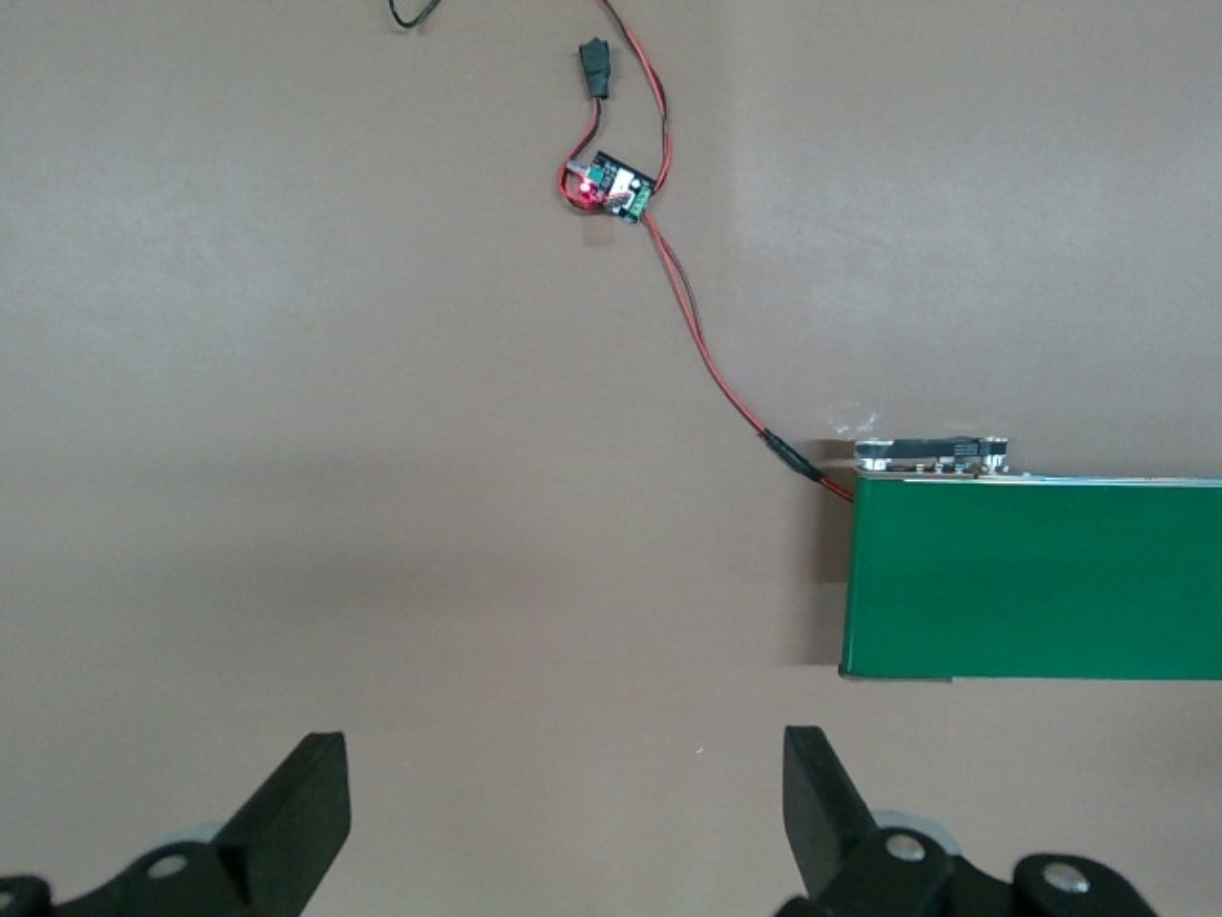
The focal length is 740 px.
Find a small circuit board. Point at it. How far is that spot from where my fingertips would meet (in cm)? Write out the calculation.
Where the fingertips would meet: at (570, 747), depth ≈ 16.4 cm
Small circuit board: at (613, 182), depth ≈ 54.1 cm
Forward = object depth - fingertip depth = 54.1 - 16.4 = 37.7 cm
Right of the fingertips ≈ 0.8 cm
Down from the fingertips ≈ -27.1 cm
Distance = √(forward² + right² + down²) = √(37.7² + 0.8² + (-27.1)²) = 46.4 cm
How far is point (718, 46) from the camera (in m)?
0.535
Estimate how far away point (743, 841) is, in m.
0.646
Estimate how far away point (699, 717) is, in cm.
62.6
